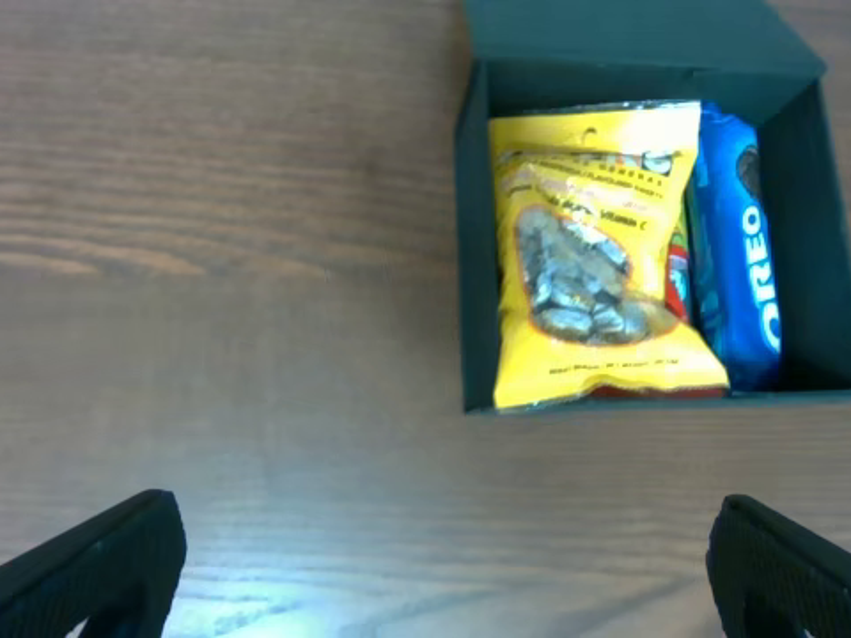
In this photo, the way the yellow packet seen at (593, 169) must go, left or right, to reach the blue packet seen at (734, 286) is right.
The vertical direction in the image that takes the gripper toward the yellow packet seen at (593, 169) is up.
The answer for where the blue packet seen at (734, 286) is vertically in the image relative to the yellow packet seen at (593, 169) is down.
